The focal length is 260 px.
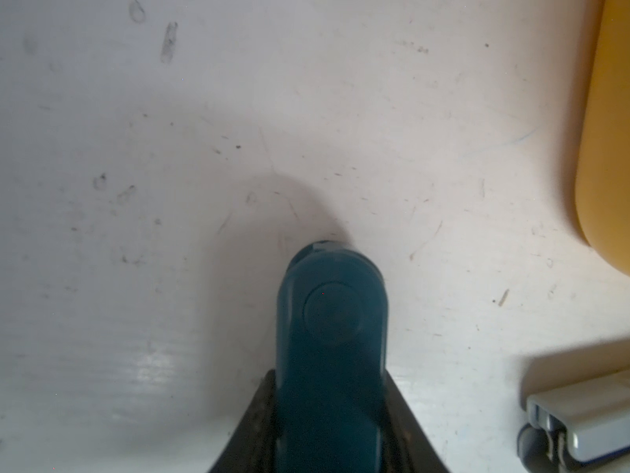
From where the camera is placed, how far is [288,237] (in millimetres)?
94

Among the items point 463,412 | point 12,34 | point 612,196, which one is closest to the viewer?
point 12,34

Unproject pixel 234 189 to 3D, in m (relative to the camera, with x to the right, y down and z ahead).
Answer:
(-0.026, -0.015, 0.089)

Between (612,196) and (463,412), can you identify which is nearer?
(612,196)

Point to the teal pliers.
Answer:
(332, 311)

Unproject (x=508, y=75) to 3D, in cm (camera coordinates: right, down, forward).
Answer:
(8.0, -6.2, 10.5)

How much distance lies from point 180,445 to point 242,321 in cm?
4.4

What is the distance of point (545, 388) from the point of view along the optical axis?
0.415 feet

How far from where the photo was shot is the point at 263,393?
0.082 m

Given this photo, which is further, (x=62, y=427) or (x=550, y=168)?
(x=550, y=168)

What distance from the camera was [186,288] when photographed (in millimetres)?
89

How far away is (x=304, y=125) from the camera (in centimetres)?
9.1

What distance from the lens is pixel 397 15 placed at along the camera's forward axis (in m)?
0.093

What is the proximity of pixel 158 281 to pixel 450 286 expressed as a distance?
0.358ft

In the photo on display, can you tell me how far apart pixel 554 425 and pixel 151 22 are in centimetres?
20.8

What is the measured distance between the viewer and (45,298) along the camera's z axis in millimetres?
82

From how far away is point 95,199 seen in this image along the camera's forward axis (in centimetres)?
8.1

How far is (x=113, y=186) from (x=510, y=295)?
0.515 ft
